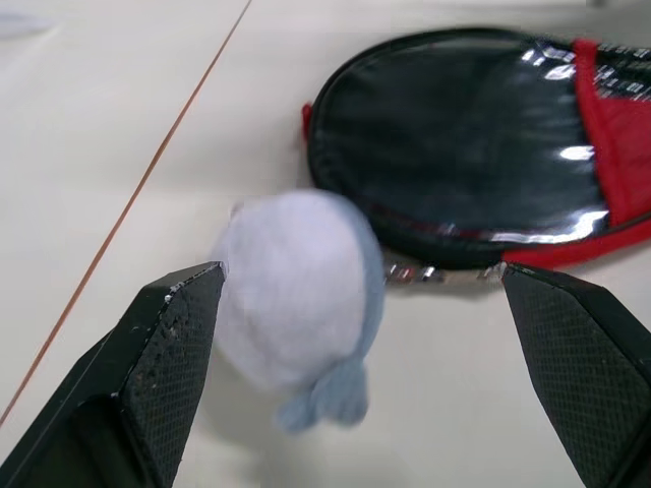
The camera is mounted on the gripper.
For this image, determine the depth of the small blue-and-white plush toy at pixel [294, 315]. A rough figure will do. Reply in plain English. From the viewpoint of this photo, the small blue-and-white plush toy at pixel [294, 315] is 132 mm away.
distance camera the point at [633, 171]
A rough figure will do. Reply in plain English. From where the picture was taken, the point at [633, 171] is about 198 mm away.
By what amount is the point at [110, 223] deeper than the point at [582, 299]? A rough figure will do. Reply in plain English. Behind the point at [582, 299], at a greater camera distance, sits the point at [110, 223], by 154 mm.
